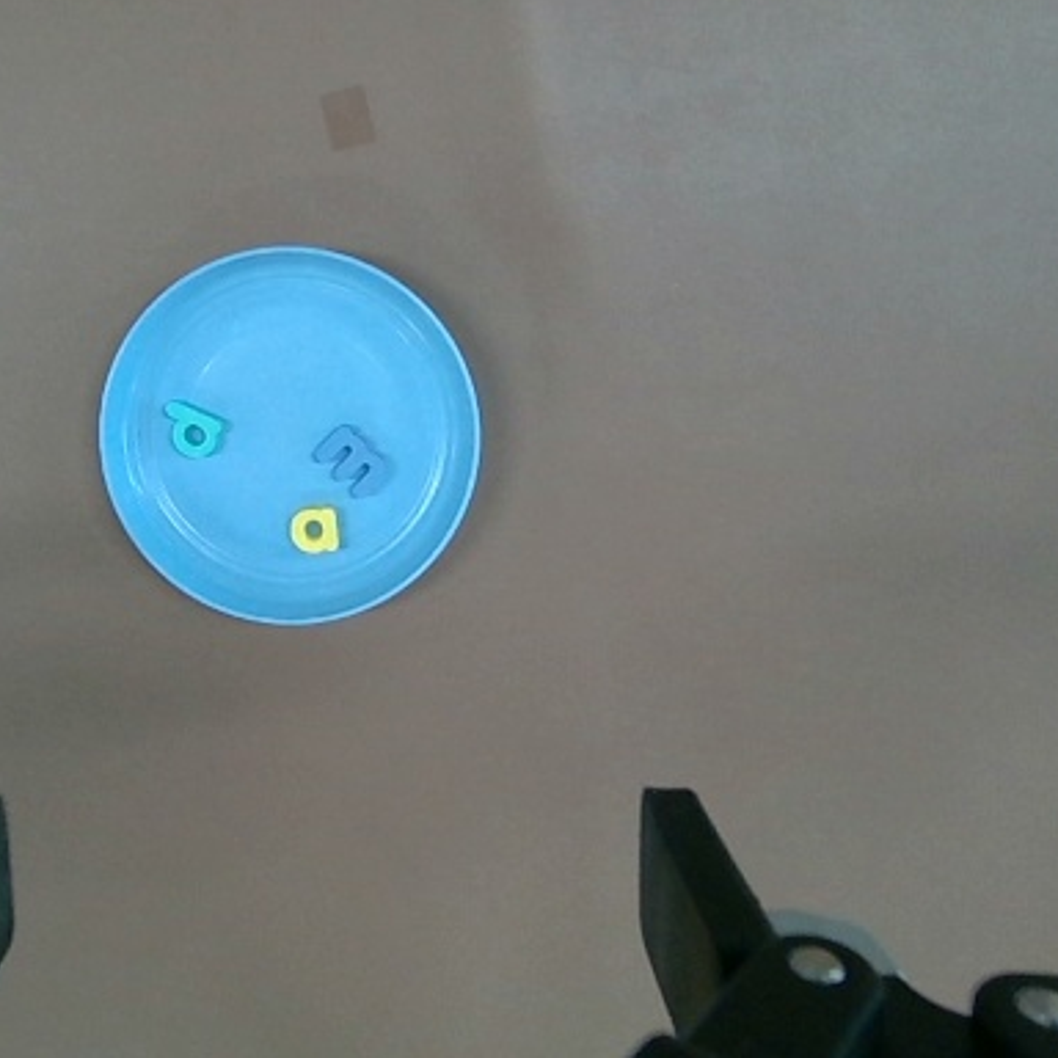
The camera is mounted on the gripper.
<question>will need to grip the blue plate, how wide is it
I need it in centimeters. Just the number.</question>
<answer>19.7</answer>
